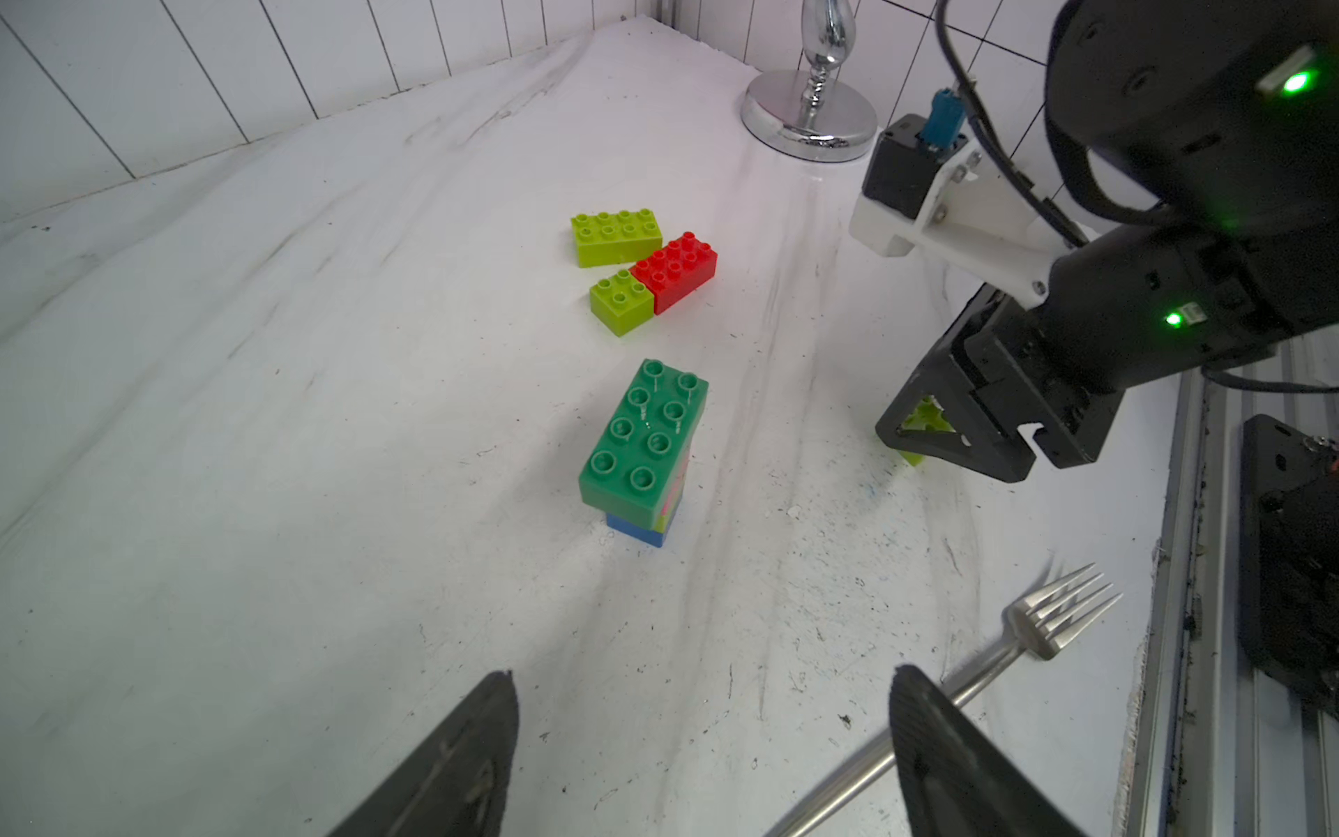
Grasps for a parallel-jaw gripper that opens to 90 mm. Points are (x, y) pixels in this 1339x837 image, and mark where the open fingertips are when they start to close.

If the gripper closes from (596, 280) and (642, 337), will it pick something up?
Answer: Yes

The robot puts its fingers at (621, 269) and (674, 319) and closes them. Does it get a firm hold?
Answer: Yes

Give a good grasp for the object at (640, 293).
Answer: [[606, 266], [649, 345]]

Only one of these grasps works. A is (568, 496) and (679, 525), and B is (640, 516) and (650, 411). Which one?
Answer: A

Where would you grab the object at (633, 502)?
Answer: [[592, 435], [702, 484]]

